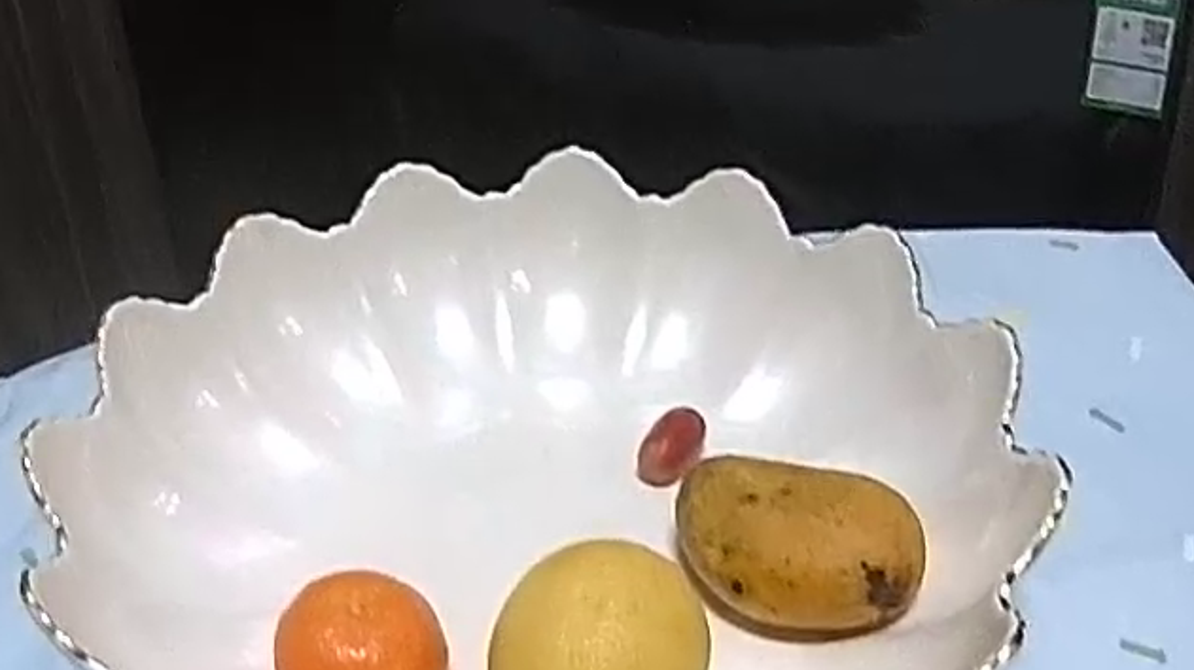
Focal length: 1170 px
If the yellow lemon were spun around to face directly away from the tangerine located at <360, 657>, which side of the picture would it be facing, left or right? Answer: right
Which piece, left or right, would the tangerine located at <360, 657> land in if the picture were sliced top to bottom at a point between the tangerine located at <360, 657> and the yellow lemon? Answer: left
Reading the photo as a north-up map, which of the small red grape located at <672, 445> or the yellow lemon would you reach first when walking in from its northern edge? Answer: the small red grape
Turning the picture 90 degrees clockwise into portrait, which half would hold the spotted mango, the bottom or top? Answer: bottom
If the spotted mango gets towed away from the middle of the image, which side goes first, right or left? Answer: right
